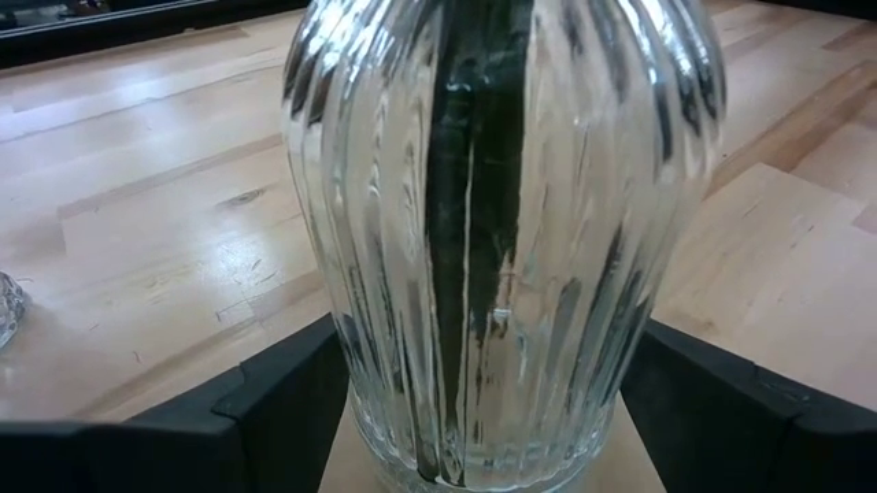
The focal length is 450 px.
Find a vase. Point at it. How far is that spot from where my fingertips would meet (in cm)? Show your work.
Where the fingertips would meet: pixel (483, 328), depth ~ 11.0 cm
Vase: pixel (503, 122), depth ~ 5.4 cm
Forward = object depth - fingertip depth = 5.4 - 11.0 = -5.6 cm
Right of the fingertips ~ -0.3 cm
Down from the fingertips ~ -3.5 cm
Straight-line distance = sqrt(forward**2 + right**2 + down**2) = sqrt((-5.6)**2 + (-0.3)**2 + (-3.5)**2) = 6.6 cm
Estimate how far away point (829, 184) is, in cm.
19.3
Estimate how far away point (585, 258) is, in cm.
6.3
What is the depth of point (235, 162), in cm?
21.5
